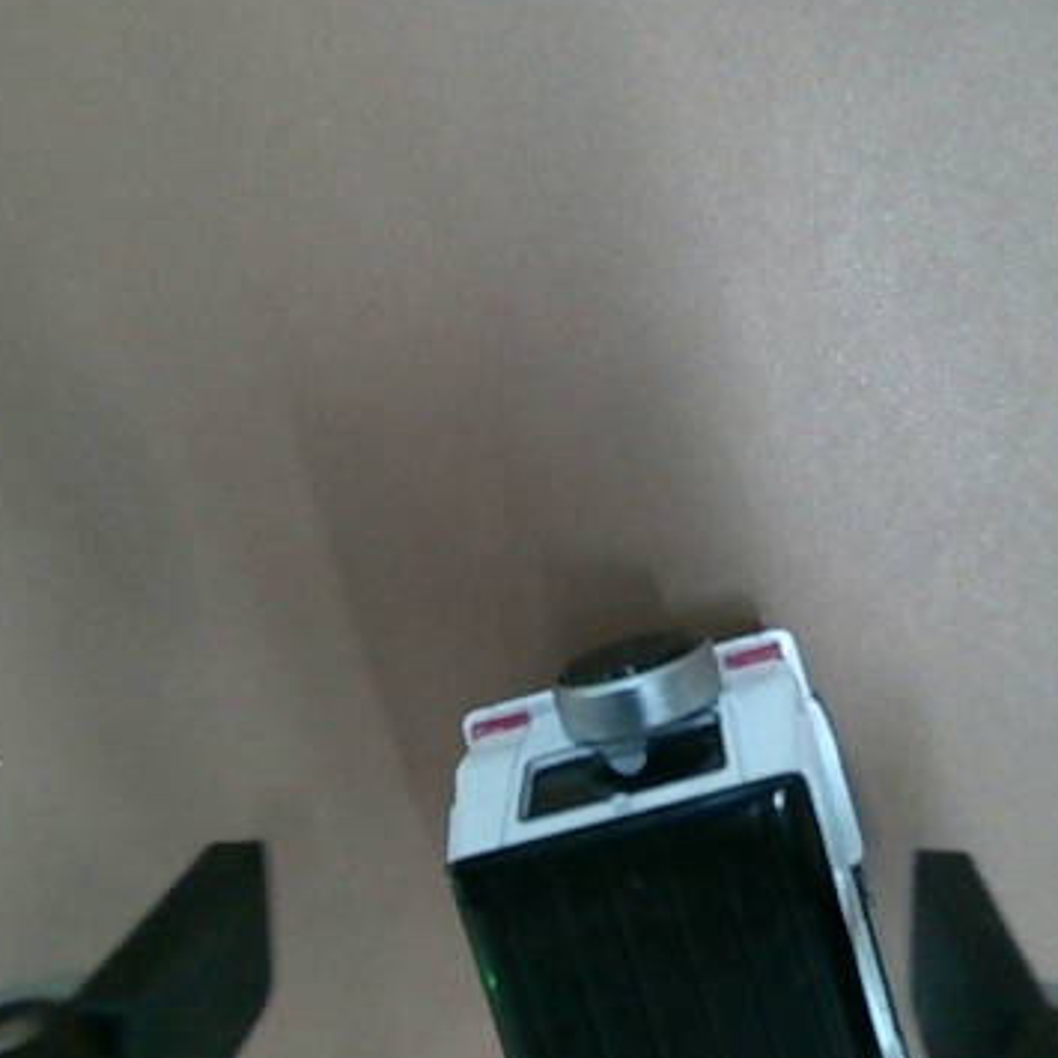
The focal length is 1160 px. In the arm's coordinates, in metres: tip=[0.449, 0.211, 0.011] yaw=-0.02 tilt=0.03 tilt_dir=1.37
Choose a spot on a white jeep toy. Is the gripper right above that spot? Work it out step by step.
White jeep toy: pixel (666, 892)
Where the gripper would land: (602, 883)
Offset right in the picture ~ 0.009 m
Offset up in the picture ~ 0.013 m
Picture right, in the arm's axes = (cos(yaw), sin(yaw)) = (cos(-0.02), sin(-0.02)) = (1.000, -0.020)
Picture up, in the arm's axes = (-sin(yaw), cos(yaw)) = (0.020, 1.000)
Move = offset right * picture right + offset up * picture up = 0.009 * (1.000, -0.020) + 0.013 * (0.020, 1.000) = (0.009, 0.013) m
New position = tip + move = (0.449, 0.211) + (0.009, 0.013) = (0.458, 0.224) m
Distance to move = sqrt(0.009**2 + 0.013**2) = 0.016 m
Lined up (within 0.02 m)? 0.016 < 0.02, so yes
